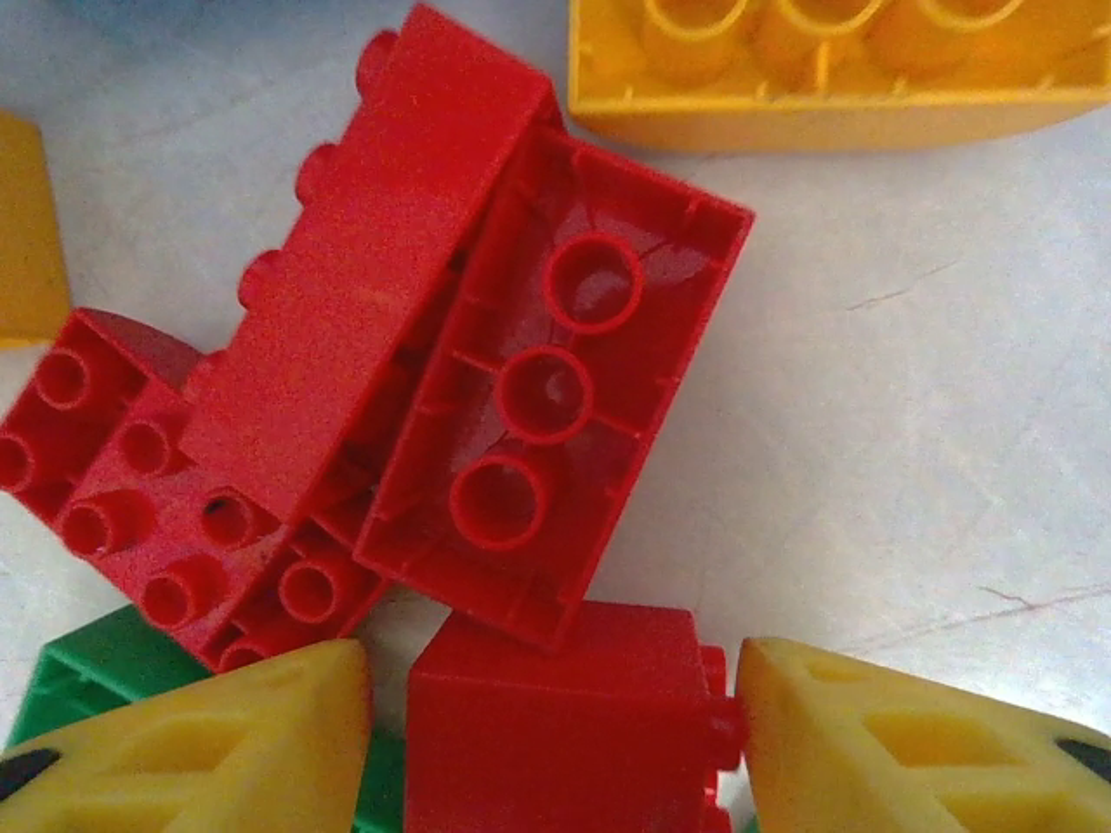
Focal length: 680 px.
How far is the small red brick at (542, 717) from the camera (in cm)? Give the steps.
Actual size: about 4.1 cm
Endpoints: (408, 717), (740, 717)
Apparent size = 740 - 408 = 332 px
Depth = focal length * actual size / apparent size = 680 * 4.1 / 332 = 8.4 cm
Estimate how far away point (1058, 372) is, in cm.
10.2
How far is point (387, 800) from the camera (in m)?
0.110
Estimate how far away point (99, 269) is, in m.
0.121
